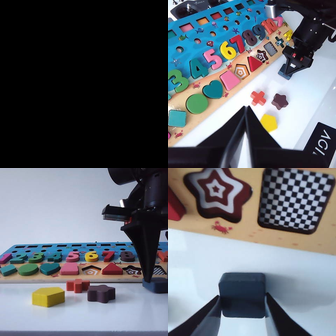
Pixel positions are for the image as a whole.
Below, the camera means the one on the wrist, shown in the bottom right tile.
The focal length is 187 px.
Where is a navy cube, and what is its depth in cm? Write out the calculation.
Location: (242, 294)
Opposite edges: (219, 295), (265, 295)
Size in the image = 265 − 219 = 46 px
Real size ≈ 3.0 cm
Depth = focal length × real size / size in the image = 187 × 3.0 / 46 = 12.2 cm
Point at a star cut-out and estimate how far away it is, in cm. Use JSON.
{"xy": [218, 193], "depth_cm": 10.5}
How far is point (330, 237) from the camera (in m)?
0.111
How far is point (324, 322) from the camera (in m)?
0.154
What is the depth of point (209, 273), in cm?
14.2
